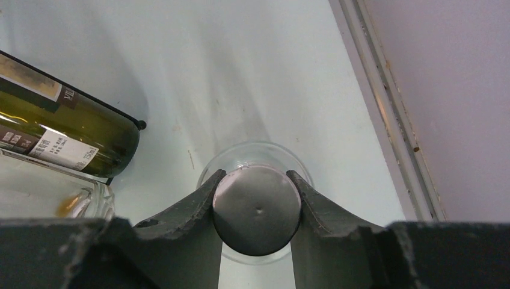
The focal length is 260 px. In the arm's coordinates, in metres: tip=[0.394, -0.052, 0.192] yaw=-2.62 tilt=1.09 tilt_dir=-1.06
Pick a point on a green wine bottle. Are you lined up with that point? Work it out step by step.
Green wine bottle: pixel (59, 127)
Spot straight below the gripper: (255, 175)
Offset right in the image ≈ -0.182 m
Offset up in the image ≈ 0.053 m
Image right, in the arm's axes = (cos(yaw), sin(yaw)) = (cos(-2.62), sin(-2.62)) = (-0.867, -0.498)
Image up, in the arm's axes = (-sin(yaw), cos(yaw)) = (0.498, -0.867)
Move = offset right · image right + offset up · image up = -0.182 · (-0.867, -0.498) + 0.053 · (0.498, -0.867) = (0.184, 0.045) m
Goal = tip + move = (0.394, -0.052) + (0.184, 0.045) = (0.578, -0.007) m
Length of the move = √(0.184² + 0.045²) = 0.189 m
Lined up (within 0.02 m)? 0.189 ≥ 0.02, so no
